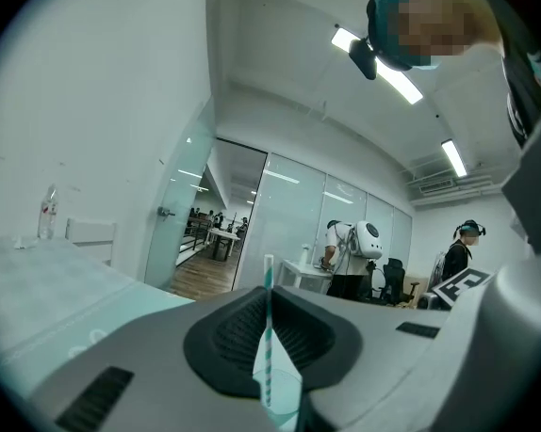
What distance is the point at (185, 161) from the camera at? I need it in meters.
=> In camera coordinates, the point at (185, 161) has a depth of 1.242 m.
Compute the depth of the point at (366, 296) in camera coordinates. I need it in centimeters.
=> Measured from the camera, the point at (366, 296) is 189.4 cm away.
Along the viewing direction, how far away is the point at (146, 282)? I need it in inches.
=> Measured from the camera, the point at (146, 282) is 37.4 in away.
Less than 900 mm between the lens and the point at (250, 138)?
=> no
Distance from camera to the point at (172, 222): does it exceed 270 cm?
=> no
